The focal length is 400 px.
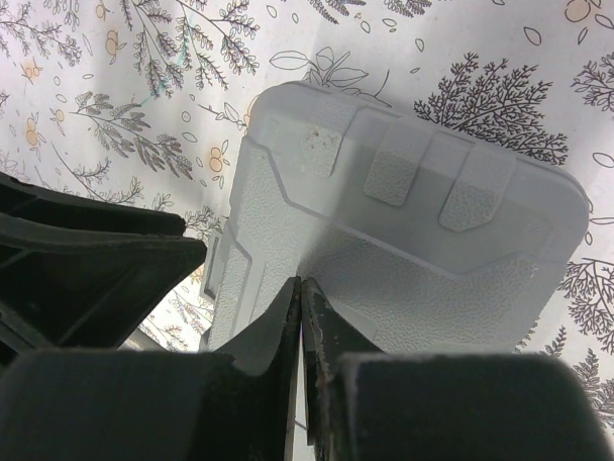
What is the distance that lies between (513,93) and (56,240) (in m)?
0.181

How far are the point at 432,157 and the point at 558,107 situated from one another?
63mm

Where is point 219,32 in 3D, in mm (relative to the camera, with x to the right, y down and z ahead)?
(-44, -100, 200)

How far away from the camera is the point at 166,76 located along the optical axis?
0.729 feet

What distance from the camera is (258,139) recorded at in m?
0.143

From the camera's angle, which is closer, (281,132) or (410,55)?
(281,132)

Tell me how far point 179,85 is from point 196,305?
0.441ft

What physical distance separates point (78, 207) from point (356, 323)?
141 mm

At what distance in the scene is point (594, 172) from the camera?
14.3cm

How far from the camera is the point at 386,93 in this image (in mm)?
170

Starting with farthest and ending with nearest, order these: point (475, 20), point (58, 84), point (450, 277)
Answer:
point (58, 84) → point (475, 20) → point (450, 277)

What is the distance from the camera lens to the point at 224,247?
16.5cm

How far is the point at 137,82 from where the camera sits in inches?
9.17

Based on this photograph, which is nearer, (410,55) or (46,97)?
(410,55)

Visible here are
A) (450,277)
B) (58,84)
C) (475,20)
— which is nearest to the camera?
(450,277)

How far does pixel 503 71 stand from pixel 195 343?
23.3 centimetres

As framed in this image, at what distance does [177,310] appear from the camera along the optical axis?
0.872ft

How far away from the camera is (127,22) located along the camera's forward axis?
0.740 ft

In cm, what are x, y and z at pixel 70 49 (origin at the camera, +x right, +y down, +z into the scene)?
(-15.2, -11.6, 25.2)

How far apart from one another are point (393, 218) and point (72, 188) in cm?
25.7

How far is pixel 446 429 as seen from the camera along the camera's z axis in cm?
3.0

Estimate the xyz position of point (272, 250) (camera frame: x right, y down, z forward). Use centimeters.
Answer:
(-1.3, 0.8, 15.2)

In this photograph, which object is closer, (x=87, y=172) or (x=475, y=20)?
(x=475, y=20)
